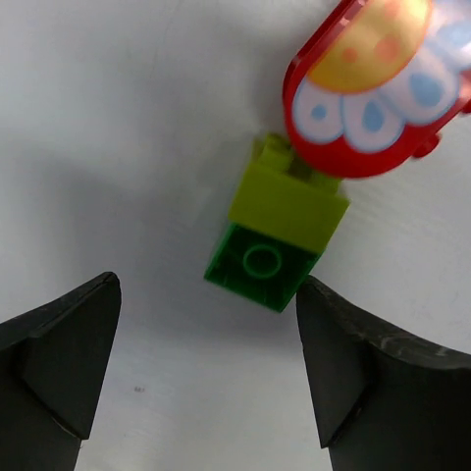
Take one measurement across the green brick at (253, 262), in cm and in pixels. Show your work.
Physical size ≈ 3.2 cm
Edges: (219, 247), (300, 284)
Size in the image = √((300 − 219)² + (284 − 247)²) = 89 px
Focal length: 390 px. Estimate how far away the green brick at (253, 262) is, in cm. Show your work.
Distance from the camera = focal length × physical size ÷ size in the image = 390 × 3.2 ÷ 89 = 14.0 cm
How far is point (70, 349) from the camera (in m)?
0.101
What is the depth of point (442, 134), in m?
0.127
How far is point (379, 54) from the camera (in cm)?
9.1
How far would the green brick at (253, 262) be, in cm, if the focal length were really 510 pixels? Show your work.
Distance from the camera = focal length × physical size ÷ size in the image = 510 × 3.2 ÷ 89 = 18.3 cm
